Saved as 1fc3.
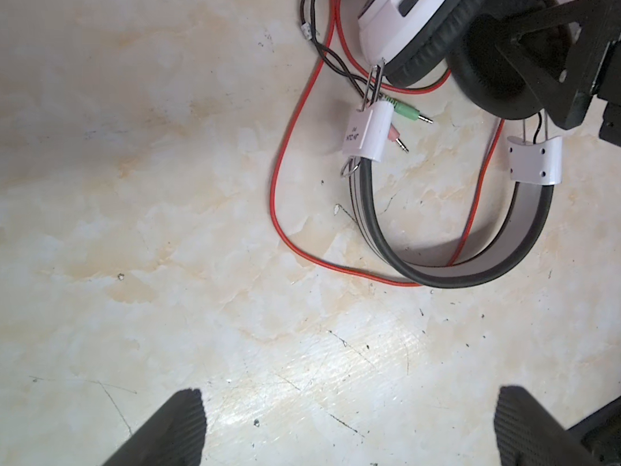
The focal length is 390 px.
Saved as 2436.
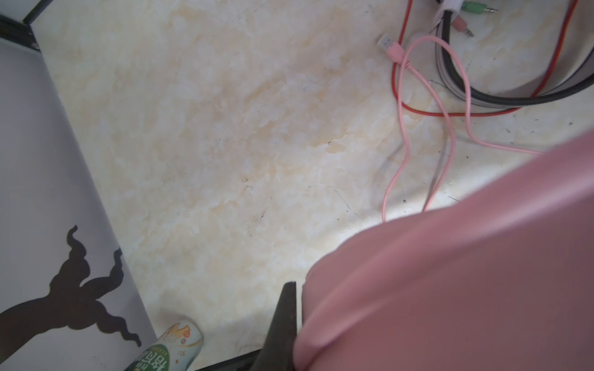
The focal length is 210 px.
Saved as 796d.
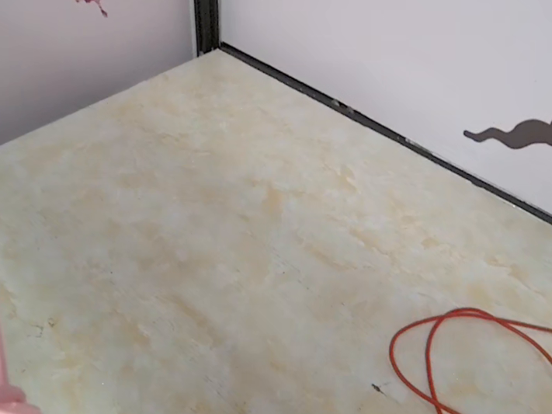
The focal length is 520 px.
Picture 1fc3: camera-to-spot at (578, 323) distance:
35 cm
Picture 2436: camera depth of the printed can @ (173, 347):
31 cm
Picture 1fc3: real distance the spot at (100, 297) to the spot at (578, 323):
39 cm
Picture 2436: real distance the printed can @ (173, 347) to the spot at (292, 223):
25 cm
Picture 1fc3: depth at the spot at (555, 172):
28 cm
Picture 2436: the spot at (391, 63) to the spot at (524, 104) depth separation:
6 cm
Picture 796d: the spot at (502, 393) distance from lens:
44 cm
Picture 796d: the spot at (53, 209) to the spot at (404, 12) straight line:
47 cm
